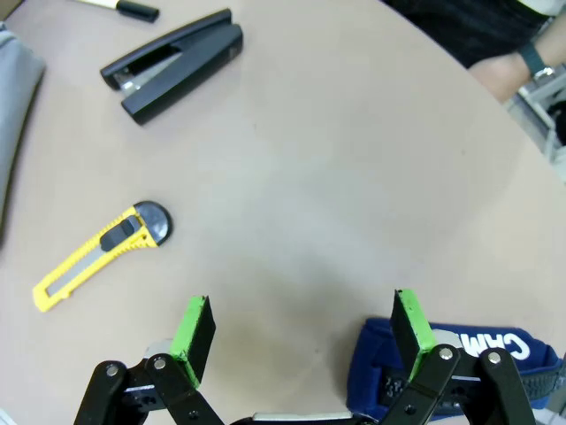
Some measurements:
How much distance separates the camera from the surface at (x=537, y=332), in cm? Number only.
27.5
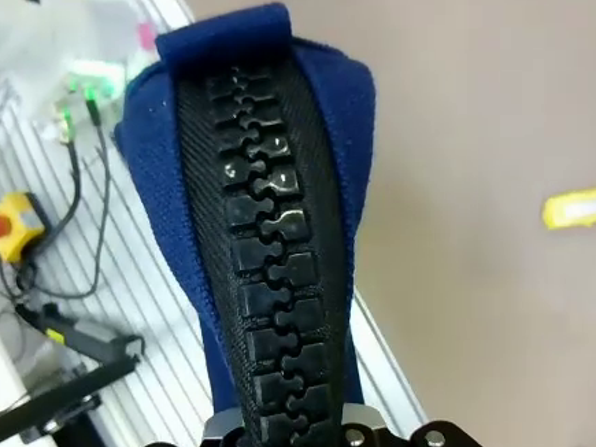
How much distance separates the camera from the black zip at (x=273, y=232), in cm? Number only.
8.0
